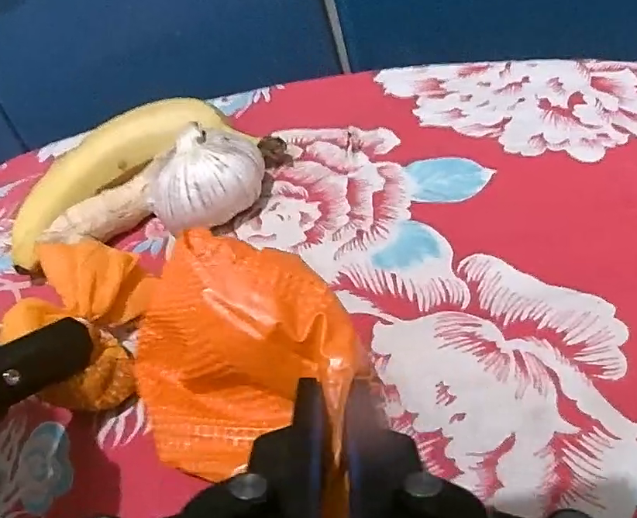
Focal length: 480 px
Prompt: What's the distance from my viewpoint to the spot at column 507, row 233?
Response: I'd estimate 171 mm.

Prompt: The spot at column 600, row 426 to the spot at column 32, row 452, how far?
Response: ~202 mm

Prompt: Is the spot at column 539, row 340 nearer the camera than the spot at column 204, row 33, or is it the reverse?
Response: It looks like the spot at column 539, row 340 is nearer.

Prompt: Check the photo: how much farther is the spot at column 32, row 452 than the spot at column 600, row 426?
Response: 42 mm more distance.

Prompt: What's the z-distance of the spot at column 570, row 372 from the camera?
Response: The depth is 127 mm.

